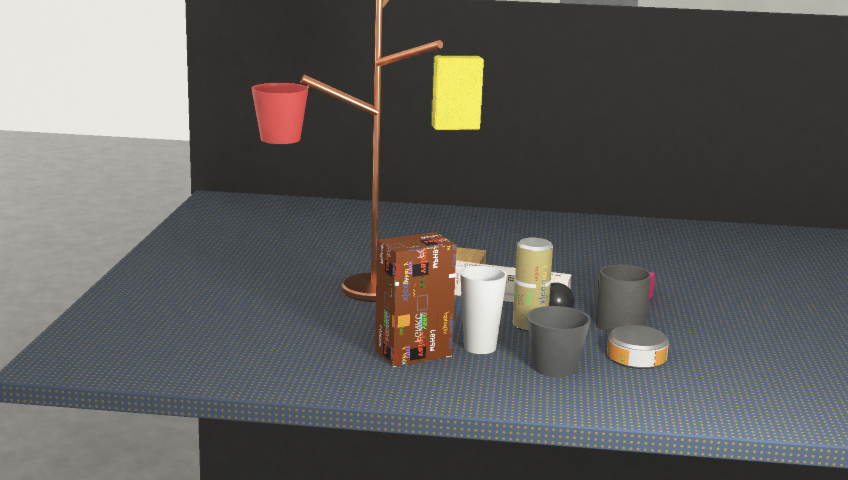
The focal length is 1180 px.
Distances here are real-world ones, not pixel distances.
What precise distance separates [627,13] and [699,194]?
0.386m

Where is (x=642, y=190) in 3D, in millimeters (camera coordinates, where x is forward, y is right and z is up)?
(2344, 433, 98)

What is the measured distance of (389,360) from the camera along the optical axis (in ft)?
5.386

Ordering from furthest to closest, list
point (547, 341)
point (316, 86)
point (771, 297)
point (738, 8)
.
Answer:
point (738, 8) → point (771, 297) → point (316, 86) → point (547, 341)

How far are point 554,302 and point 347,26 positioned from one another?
806mm

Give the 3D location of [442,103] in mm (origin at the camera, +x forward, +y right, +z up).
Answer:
(1696, 27, 196)

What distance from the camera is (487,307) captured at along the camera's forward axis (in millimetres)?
1658

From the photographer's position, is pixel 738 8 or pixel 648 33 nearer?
pixel 648 33

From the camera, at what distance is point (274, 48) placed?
233.6cm

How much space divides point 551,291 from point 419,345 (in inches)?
10.29

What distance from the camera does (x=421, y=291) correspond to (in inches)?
63.68

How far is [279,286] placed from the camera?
1.921 metres

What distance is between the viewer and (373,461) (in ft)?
8.512

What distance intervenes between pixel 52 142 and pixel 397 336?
17.083 ft

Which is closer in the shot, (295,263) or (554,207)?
(295,263)

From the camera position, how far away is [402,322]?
1618mm

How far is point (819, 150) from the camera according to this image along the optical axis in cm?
228.2
